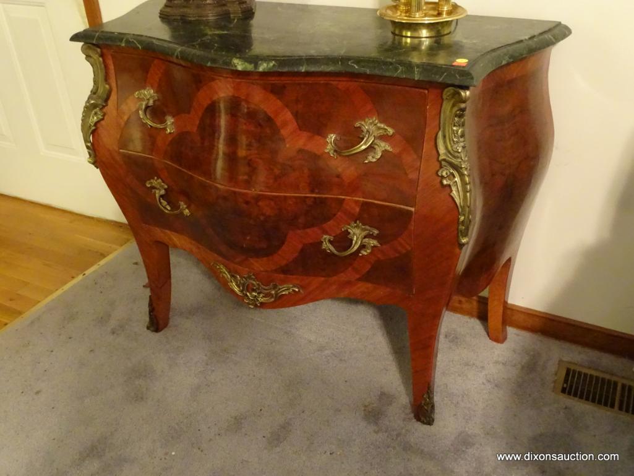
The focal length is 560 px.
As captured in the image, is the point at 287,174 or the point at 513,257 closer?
the point at 287,174

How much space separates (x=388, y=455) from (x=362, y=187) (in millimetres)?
625

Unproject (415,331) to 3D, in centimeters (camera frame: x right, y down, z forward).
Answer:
(21, 20, 119)

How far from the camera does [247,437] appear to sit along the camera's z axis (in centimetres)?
130

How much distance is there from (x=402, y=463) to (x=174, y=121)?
883 millimetres

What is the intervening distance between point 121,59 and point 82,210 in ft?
4.16

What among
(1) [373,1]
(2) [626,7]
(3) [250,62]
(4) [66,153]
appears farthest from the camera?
(4) [66,153]

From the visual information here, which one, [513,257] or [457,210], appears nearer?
[457,210]

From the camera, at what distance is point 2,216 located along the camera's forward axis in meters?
2.33

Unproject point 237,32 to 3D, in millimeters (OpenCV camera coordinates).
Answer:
(-161, -418, 1131)

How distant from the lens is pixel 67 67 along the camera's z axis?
1.93 m

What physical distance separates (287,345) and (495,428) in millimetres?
584

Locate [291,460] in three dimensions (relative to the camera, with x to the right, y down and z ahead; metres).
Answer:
(-0.06, 0.50, 1.24)

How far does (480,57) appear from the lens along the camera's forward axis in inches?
35.4

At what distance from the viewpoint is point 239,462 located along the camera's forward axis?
4.08 ft

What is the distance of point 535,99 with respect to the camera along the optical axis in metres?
1.13

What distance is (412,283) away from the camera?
111cm

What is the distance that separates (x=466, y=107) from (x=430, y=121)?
6cm

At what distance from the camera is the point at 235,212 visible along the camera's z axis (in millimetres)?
1115

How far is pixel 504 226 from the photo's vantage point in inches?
45.8

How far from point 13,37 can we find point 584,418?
2.17 m

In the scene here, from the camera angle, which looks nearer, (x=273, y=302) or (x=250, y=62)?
(x=250, y=62)

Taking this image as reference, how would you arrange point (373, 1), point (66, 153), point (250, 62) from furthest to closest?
point (66, 153) > point (373, 1) > point (250, 62)
